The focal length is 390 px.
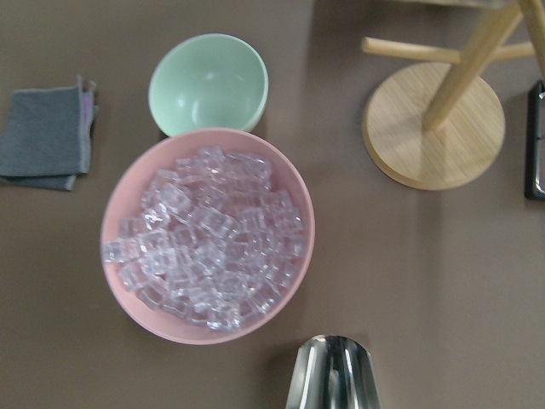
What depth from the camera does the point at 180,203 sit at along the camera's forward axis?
1.292 feet

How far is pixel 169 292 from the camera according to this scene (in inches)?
14.80

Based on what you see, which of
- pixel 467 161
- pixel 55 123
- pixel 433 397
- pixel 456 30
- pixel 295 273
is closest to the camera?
pixel 295 273

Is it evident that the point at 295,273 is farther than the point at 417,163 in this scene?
No

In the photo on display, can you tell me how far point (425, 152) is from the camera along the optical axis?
423mm

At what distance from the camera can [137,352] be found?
432mm

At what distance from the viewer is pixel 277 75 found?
482 millimetres

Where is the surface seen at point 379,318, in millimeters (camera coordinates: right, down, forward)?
(108, 118, 403)

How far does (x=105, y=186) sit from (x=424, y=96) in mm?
390

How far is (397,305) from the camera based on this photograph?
0.40 meters

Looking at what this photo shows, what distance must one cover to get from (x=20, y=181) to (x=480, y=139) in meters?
0.55

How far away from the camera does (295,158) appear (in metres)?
0.46

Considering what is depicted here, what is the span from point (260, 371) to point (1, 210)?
0.38m

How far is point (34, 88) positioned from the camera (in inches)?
21.03

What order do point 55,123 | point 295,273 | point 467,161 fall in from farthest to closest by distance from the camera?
point 55,123
point 467,161
point 295,273

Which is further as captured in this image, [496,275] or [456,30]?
[456,30]

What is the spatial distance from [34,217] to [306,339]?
1.194ft

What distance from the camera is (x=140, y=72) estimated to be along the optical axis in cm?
51.4

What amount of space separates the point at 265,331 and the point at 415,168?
0.24 m

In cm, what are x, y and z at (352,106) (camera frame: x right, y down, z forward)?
(9.1, -11.2, 45.8)

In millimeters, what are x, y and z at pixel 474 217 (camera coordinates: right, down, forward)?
(210, 15, 411)

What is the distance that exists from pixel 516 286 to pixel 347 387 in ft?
0.64
